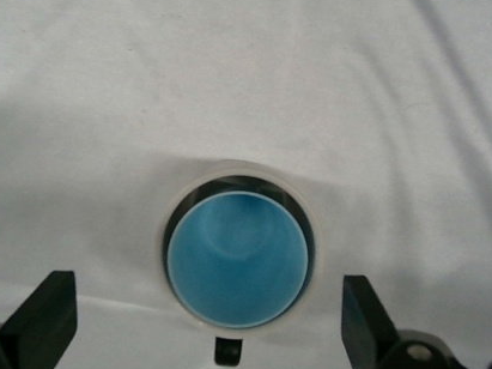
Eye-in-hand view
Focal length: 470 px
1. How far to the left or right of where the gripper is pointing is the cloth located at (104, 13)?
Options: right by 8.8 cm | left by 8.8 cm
left by 8.8 cm
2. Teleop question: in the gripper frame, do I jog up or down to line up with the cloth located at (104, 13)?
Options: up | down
up
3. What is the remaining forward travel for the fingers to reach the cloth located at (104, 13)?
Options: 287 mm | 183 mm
183 mm
